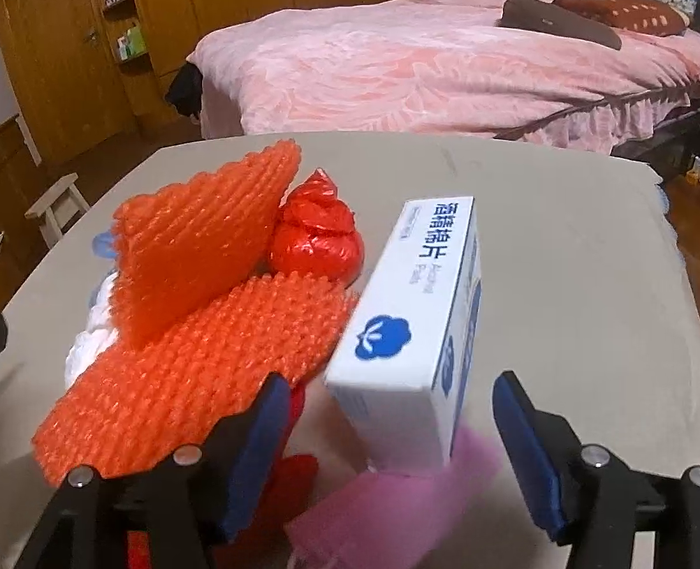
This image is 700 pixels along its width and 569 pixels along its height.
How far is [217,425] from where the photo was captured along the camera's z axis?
0.294 ft

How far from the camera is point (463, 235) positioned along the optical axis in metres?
0.139

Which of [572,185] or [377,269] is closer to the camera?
[377,269]

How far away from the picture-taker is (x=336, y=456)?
150mm

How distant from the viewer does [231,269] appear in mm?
176

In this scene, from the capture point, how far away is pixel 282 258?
0.197 meters

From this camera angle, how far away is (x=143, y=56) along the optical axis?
2.321m

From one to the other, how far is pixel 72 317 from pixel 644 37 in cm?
153.9

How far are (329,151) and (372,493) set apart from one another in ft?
0.994

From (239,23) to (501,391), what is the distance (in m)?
3.155

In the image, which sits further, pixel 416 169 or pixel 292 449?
pixel 416 169

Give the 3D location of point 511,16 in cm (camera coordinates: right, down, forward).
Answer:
(41.0, -72.2, 79.8)

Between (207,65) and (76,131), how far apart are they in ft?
8.624

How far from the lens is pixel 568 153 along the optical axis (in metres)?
0.295

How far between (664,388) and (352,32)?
28.05 inches

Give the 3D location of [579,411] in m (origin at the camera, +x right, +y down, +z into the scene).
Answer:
(0.097, 0.055, 0.140)

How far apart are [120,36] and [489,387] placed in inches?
131.93

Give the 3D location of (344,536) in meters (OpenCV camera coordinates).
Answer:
(-0.004, 0.086, 0.114)

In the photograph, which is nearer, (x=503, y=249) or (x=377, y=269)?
(x=377, y=269)

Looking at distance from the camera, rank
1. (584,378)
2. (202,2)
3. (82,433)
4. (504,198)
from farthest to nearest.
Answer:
(202,2), (504,198), (584,378), (82,433)

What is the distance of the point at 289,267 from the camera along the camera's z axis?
0.195 metres

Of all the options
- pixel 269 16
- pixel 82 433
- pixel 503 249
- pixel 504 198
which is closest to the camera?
pixel 82 433

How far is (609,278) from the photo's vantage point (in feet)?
0.617
